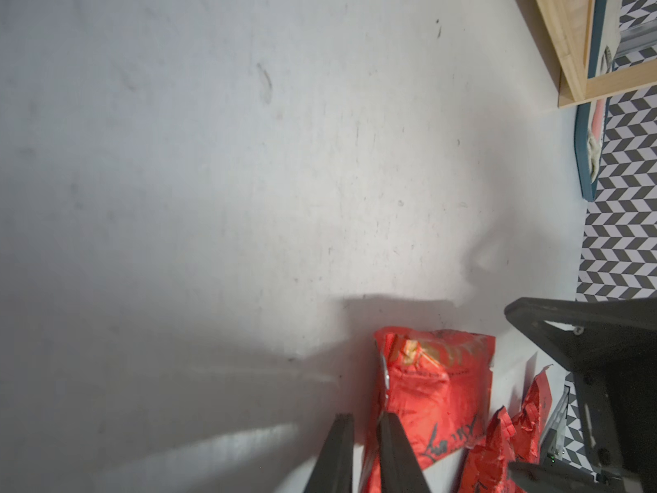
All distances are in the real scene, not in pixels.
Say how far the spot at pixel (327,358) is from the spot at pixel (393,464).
about 3.7 centimetres
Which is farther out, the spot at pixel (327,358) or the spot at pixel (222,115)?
the spot at pixel (327,358)
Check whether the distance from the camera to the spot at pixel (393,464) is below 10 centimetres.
yes
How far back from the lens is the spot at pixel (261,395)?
about 7.8 centimetres
